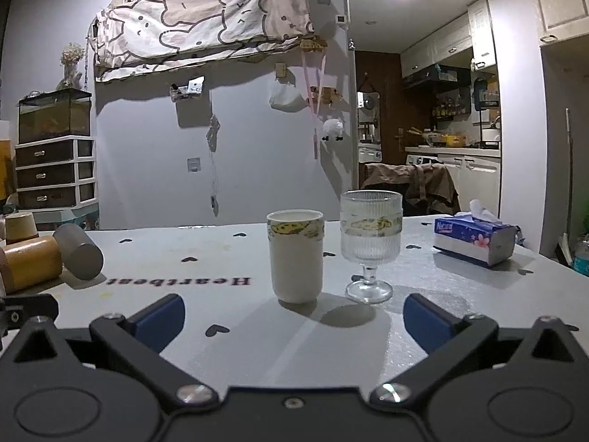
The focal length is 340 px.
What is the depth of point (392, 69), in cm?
332.6
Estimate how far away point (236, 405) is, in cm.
5.3
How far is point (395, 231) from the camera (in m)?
0.360
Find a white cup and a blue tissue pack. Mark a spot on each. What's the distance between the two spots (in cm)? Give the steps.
White cup: at (295, 232), depth ≈ 35.2 cm
Blue tissue pack: at (462, 236), depth ≈ 47.4 cm
Gap across the image ≈ 25.5 cm
Depth gap = 47.4 − 35.2 = 12.2 cm
Straight-line distance = √(gap across the image² + depth gap²) = √(25.5² + 12.2²) = 28.3 cm
